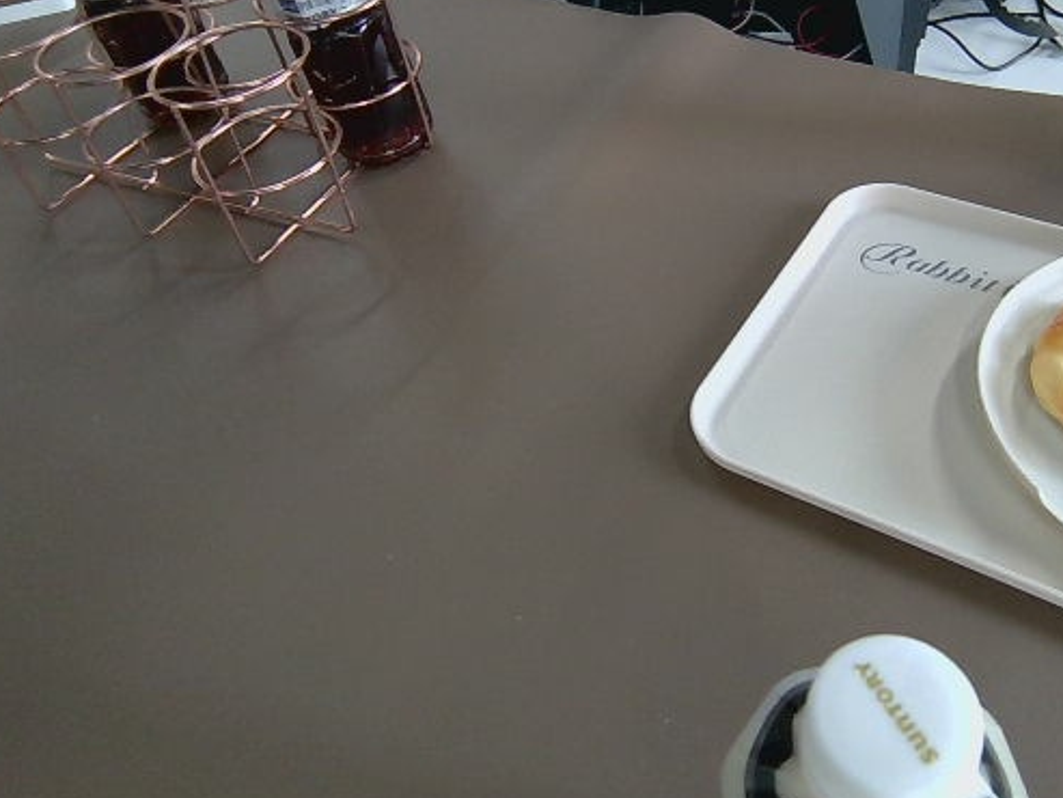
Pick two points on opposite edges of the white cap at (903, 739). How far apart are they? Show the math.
Real size ≈ 3.2 cm
Opposite edges: (795, 731), (982, 745)
Size in the image = √((982 - 795)² + (745 - 731)²) = 188 px
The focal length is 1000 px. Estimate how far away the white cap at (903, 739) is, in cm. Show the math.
Distance from the camera = focal length × real size / size in the image = 1000 × 3.2 / 188 = 17.0 cm
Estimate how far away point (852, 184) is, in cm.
60.6
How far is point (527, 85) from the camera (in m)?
0.714
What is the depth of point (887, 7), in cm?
76.6
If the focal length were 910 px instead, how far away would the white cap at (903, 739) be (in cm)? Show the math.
Distance from the camera = focal length × real size / size in the image = 910 × 3.2 / 188 = 15.5 cm
